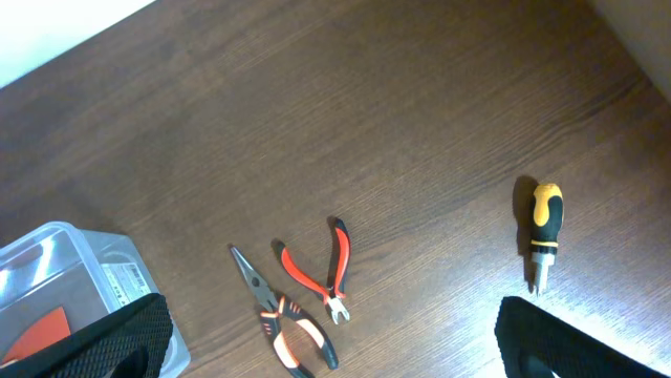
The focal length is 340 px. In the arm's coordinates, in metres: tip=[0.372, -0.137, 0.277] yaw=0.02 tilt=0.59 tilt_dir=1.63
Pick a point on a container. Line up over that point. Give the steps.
Container: pixel (73, 268)
Spot straight below the gripper: (340, 262)
Gap right in the image ≈ -0.303 m
Gap up in the image ≈ -0.013 m
Image right, in the arm's axes = (cos(yaw), sin(yaw)) = (cos(0.02), sin(0.02)) = (1.000, 0.020)
Image up, in the arm's axes = (-sin(yaw), cos(yaw)) = (-0.020, 1.000)
Move = gap right × image right + gap up × image up = -0.303 × (1.000, 0.020) + (-0.013) × (-0.020, 1.000) = (-0.303, -0.019) m
Goal = tip + move = (0.372, -0.137) + (-0.303, -0.019) = (0.069, -0.156) m
Distance to move = √((-0.303)² + (-0.019)²) = 0.304 m
Lined up before the move (within 0.02 m)? 0.304 ≥ 0.02, so no
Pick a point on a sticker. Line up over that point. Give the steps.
Sticker: pixel (129, 285)
Spot straight below the gripper: (340, 262)
Gap right in the image ≈ -0.200 m
Gap up in the image ≈ -0.023 m
Image right, in the arm's axes = (cos(yaw), sin(yaw)) = (cos(0.02), sin(0.02)) = (1.000, 0.020)
Image up, in the arm's axes = (-sin(yaw), cos(yaw)) = (-0.020, 1.000)
Move = gap right × image right + gap up × image up = -0.200 × (1.000, 0.020) + (-0.023) × (-0.020, 1.000) = (-0.200, -0.027) m
Goal = tip + move = (0.372, -0.137) + (-0.200, -0.027) = (0.172, -0.164) m
Distance to move = √((-0.200)² + (-0.027)²) = 0.202 m
Lined up before the move (within 0.02 m)? 0.202 ≥ 0.02, so no
